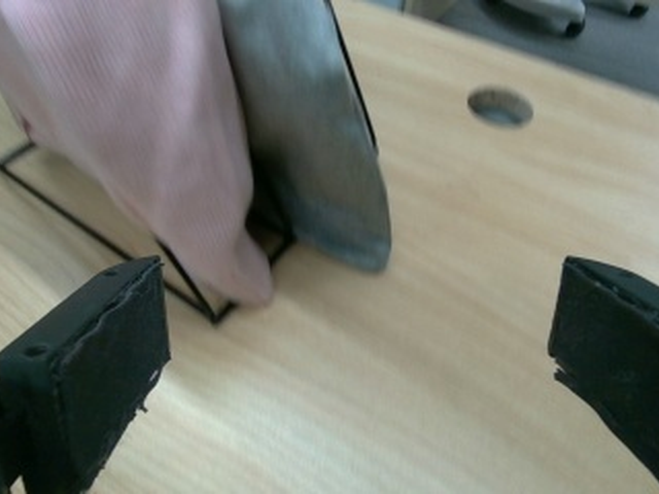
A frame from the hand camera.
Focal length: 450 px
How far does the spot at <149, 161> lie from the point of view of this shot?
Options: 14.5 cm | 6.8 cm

14.5 cm

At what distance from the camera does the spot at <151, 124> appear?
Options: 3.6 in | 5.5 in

5.5 in

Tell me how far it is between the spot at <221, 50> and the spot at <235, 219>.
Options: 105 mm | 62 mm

62 mm

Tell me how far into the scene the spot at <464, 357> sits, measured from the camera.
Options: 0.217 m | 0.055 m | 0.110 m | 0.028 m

0.217 m

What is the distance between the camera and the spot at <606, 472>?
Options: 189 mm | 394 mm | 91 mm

189 mm

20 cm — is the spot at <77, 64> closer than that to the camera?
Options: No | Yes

Yes

